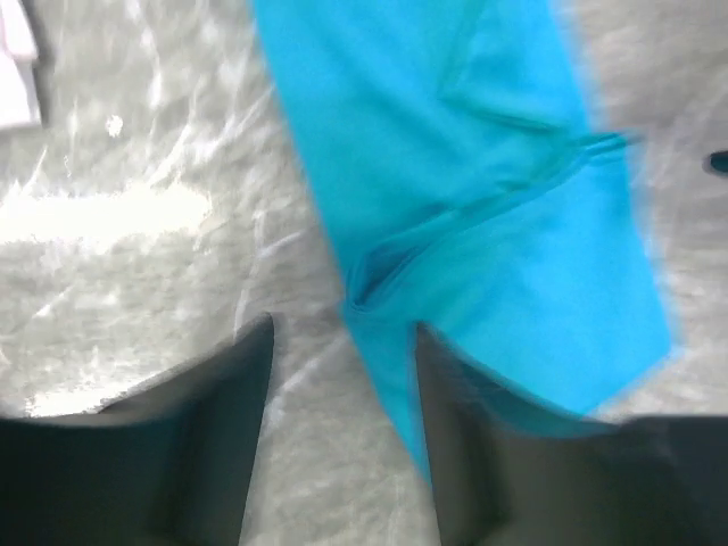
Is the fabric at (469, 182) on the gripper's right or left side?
The side of the gripper that the fabric at (469, 182) is on is the right.
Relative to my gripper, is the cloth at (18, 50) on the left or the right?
To reach the cloth at (18, 50), the hand has to go left.
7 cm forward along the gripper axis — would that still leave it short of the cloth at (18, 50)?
Yes.
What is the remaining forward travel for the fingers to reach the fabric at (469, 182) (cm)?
The fabric at (469, 182) lies ahead of the gripper tips, along the gripper axis, by 13.8 cm.
